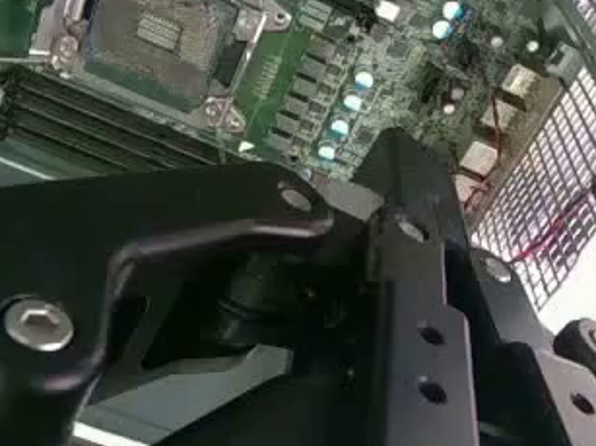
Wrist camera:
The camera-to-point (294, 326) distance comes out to 11.6 cm.
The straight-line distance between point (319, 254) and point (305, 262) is 0.4 cm.
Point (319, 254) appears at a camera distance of 11.7 cm.
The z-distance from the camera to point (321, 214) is 11.9 cm.
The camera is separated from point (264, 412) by 8.3 cm.
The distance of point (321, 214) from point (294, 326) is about 1.8 cm.
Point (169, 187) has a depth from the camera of 10.5 cm.
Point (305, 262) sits 11.4 cm from the camera.
